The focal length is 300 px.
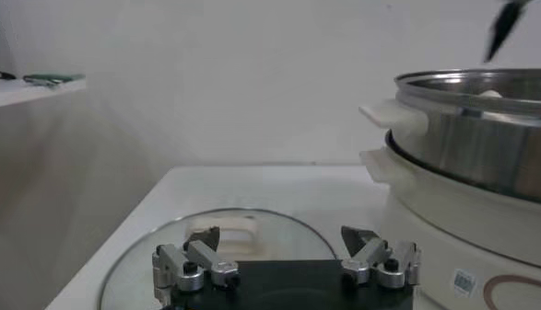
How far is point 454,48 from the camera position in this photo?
599 millimetres

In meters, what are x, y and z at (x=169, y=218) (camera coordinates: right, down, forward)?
(-0.165, 0.103, 0.487)

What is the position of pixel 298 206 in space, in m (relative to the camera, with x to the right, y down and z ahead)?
(0.047, 0.088, 0.516)

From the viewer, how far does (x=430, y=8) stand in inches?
22.66

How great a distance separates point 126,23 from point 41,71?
0.727ft

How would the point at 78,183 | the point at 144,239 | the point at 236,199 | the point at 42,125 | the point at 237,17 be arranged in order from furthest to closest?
the point at 78,183 → the point at 42,125 → the point at 237,17 → the point at 236,199 → the point at 144,239

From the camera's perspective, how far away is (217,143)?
0.681 m

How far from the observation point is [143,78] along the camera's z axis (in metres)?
0.636

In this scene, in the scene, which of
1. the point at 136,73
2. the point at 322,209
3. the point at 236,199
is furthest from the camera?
the point at 136,73

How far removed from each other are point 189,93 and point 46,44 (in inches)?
12.13

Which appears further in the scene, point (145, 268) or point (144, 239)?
point (144, 239)

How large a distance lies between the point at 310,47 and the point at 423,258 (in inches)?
17.47

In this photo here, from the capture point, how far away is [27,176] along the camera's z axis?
28.30 inches

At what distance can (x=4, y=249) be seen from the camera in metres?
0.796

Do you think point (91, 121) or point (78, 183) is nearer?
point (91, 121)

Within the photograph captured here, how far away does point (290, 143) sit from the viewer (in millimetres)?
677

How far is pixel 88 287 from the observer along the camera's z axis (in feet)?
1.143

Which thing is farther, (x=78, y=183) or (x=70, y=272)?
(x=70, y=272)

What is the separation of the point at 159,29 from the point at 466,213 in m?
0.600

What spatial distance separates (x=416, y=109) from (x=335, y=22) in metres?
0.368

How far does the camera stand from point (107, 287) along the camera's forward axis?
0.347 metres

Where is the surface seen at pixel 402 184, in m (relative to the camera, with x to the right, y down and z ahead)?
(0.133, 0.030, 0.306)

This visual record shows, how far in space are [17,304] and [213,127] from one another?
0.820 meters
